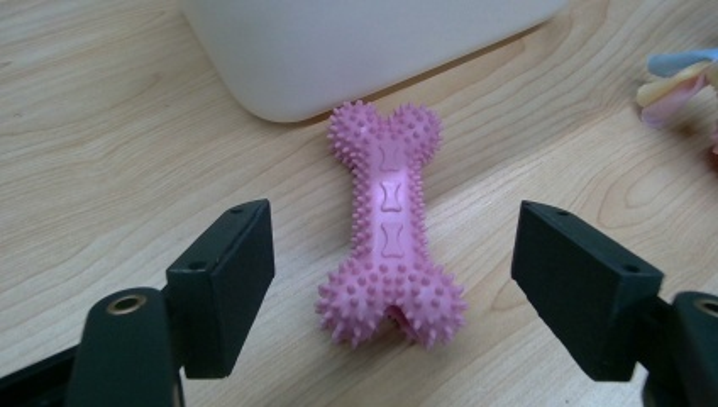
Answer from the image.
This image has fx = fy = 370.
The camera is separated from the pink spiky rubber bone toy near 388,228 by 14.9 centimeters.
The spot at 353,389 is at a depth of 14.5 centimeters.
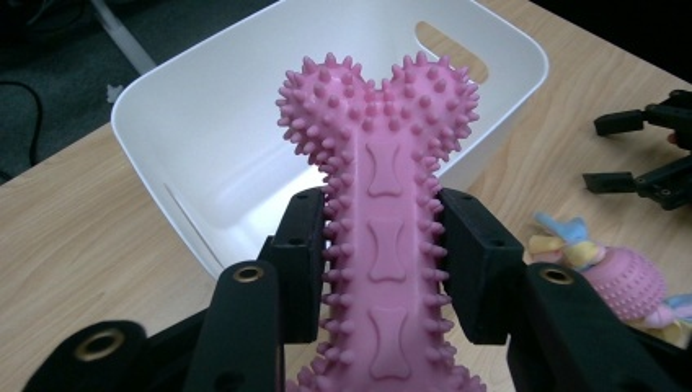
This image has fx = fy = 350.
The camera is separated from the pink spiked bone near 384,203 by 7.6 centimeters.
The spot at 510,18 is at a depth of 48.0 centimeters.
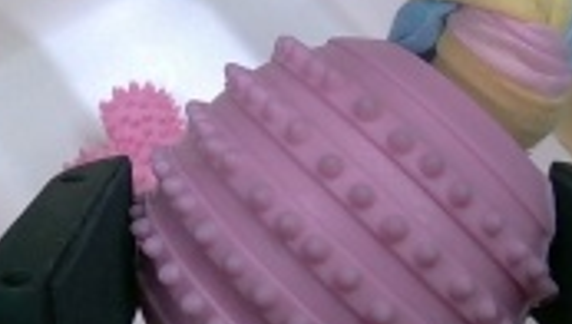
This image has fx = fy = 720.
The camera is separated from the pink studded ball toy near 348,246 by 8.1 centimeters.
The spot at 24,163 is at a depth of 26.9 centimeters.
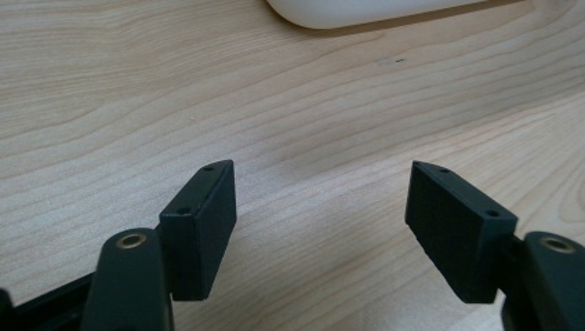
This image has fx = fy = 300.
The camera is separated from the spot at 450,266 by 7.7 centimeters.
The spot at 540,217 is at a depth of 13.3 centimeters.
